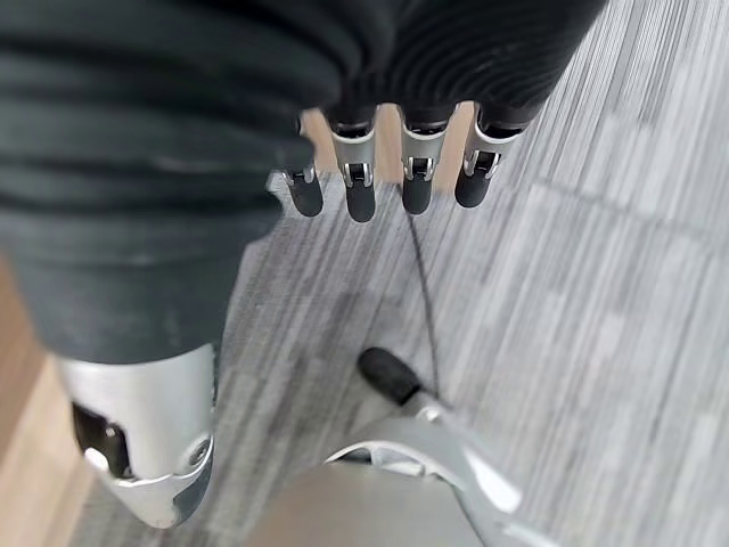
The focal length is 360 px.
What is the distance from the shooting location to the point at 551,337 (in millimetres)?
609

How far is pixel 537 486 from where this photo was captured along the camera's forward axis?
591 mm

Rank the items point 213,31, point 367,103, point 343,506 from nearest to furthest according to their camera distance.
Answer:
1. point 213,31
2. point 367,103
3. point 343,506

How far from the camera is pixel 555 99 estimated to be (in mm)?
638

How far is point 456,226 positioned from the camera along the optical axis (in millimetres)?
632

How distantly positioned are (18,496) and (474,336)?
0.785m

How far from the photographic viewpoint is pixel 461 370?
613mm

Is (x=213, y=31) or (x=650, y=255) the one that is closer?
(x=213, y=31)

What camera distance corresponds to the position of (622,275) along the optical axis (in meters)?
0.611

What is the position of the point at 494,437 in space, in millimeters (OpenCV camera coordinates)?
(248, 244, 601)

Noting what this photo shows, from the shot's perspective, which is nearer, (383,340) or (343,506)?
(343,506)

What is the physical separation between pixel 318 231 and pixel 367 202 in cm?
46.6

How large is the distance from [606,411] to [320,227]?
572mm

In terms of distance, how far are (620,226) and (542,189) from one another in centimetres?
14.3

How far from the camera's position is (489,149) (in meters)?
0.133

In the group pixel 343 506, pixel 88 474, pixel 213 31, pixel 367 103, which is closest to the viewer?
pixel 213 31

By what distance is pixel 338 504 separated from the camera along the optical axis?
0.673 feet

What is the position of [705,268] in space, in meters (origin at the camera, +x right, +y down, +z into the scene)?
(0.609, -0.037, 0.604)

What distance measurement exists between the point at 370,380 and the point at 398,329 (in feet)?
0.320

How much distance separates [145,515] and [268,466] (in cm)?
57.8

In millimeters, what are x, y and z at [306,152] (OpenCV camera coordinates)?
(-8, -28, 74)

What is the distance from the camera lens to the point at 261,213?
2.68 inches

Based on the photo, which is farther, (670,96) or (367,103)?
(670,96)
